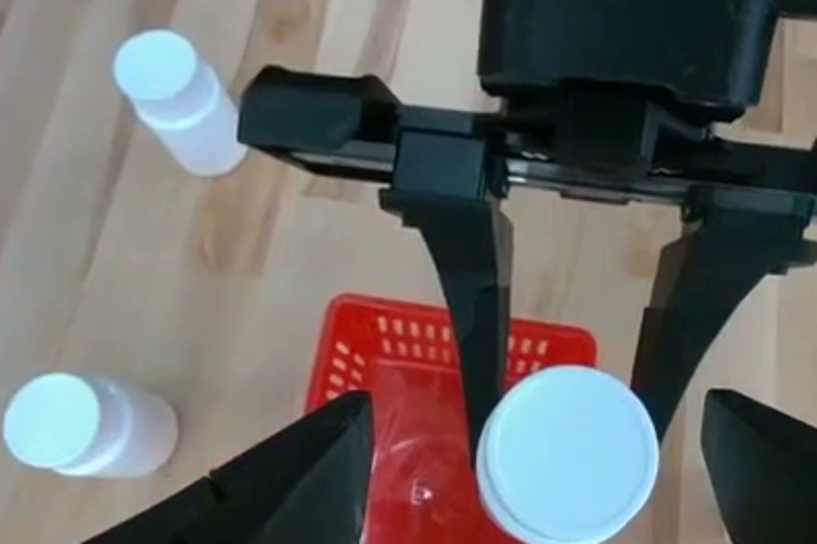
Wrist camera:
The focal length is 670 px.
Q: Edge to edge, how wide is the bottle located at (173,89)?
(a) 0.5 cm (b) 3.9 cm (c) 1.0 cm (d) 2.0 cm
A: (b)
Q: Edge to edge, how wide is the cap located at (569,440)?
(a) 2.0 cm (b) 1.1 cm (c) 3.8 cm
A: (c)
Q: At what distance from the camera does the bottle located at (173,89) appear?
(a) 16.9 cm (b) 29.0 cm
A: (b)
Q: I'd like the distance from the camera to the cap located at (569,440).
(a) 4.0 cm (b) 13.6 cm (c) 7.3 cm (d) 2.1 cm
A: (b)
